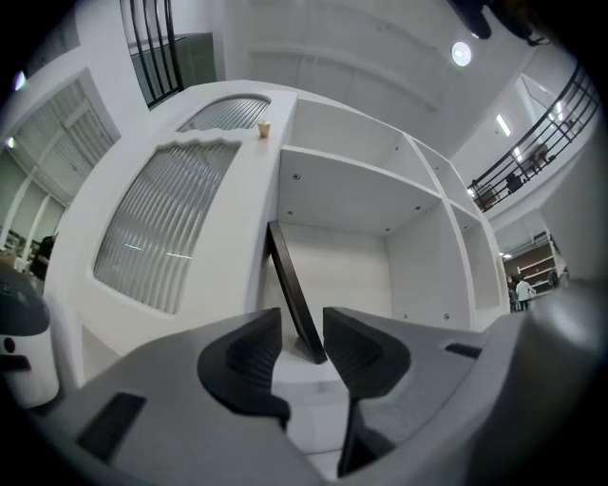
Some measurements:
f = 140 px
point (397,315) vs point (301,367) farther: Point (397,315)
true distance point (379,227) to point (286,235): 29.2 cm
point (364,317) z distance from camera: 6.9 cm
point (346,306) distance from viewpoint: 36.8 cm
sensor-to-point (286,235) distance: 41.8 cm
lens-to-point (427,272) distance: 28.8 cm
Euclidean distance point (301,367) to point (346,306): 20.3 cm
